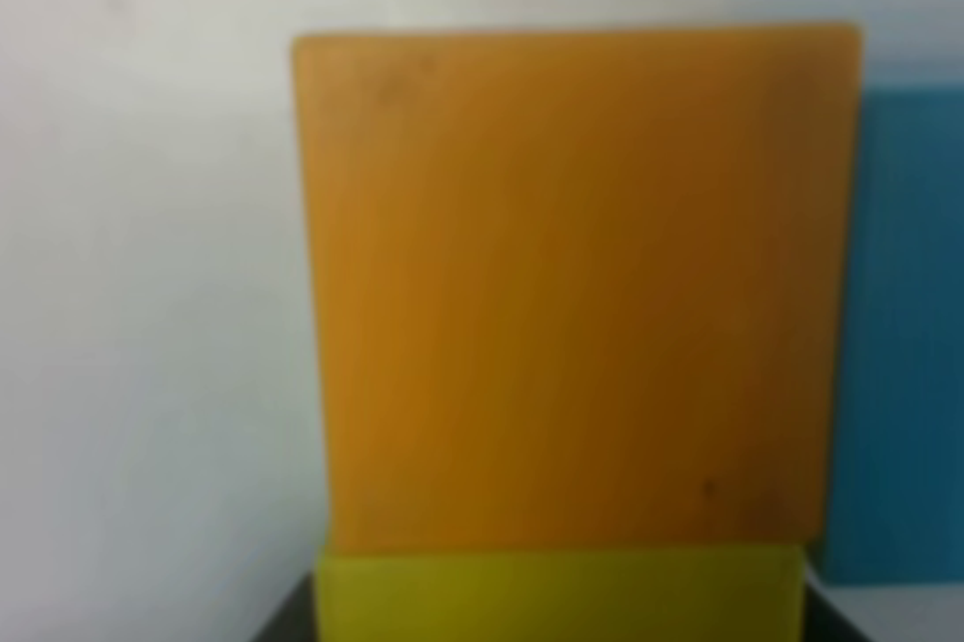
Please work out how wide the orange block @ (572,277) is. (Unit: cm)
About 4.7 cm.

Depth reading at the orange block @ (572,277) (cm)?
About 9.7 cm.

